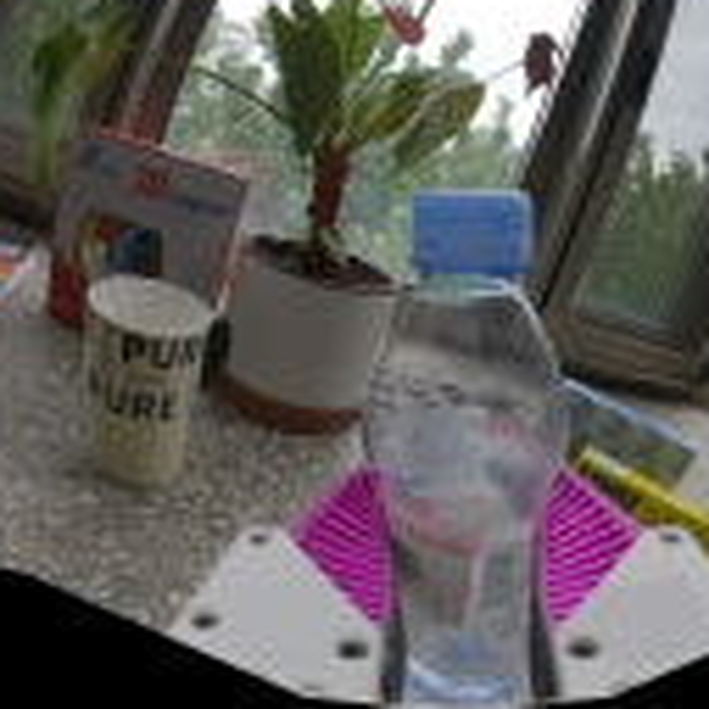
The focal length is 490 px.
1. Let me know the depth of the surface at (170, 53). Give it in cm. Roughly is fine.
It's roughly 64 cm from the lens.
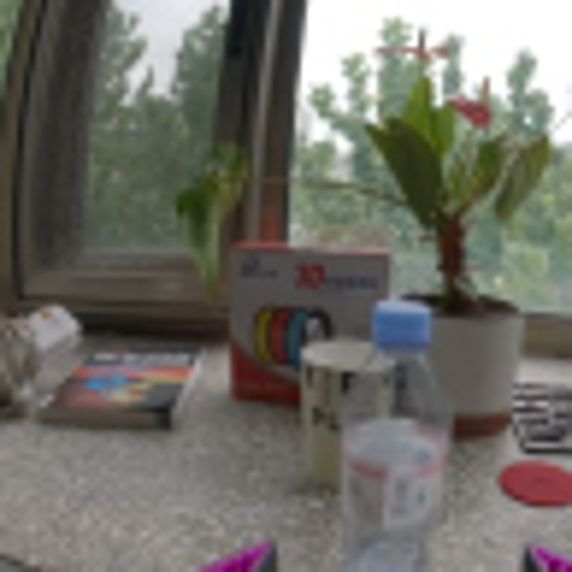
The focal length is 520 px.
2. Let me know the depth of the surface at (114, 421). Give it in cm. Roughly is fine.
It's roughly 61 cm from the lens.
